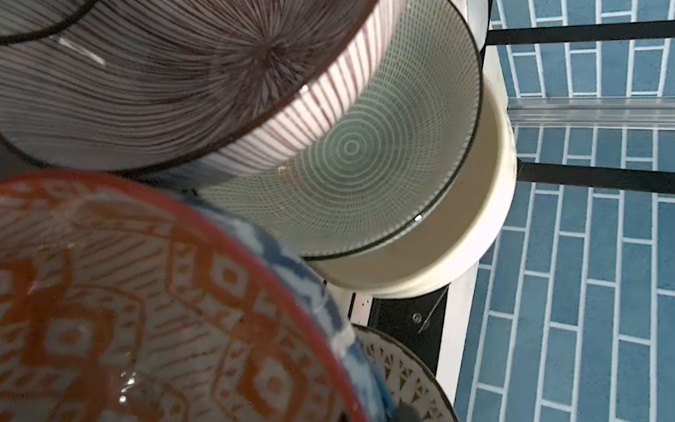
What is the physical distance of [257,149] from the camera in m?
0.093

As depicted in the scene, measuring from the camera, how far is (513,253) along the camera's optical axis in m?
0.695

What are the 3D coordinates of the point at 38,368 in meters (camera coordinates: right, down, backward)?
(-0.077, 0.037, -0.133)

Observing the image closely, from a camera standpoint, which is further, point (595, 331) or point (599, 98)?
point (599, 98)

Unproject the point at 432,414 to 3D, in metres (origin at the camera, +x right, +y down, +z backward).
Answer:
(0.038, 0.074, -0.191)

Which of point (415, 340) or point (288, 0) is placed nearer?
point (288, 0)

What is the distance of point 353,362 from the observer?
0.255 feet

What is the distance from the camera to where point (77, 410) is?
0.457ft

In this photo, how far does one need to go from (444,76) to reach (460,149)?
0.029 meters

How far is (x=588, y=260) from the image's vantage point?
0.641 metres

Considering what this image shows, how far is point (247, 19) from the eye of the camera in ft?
0.498

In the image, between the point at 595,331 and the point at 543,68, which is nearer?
the point at 595,331

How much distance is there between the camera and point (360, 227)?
15.4 centimetres

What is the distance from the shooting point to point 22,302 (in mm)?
124

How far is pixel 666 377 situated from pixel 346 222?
1.878 ft

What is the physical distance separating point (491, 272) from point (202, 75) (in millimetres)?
626
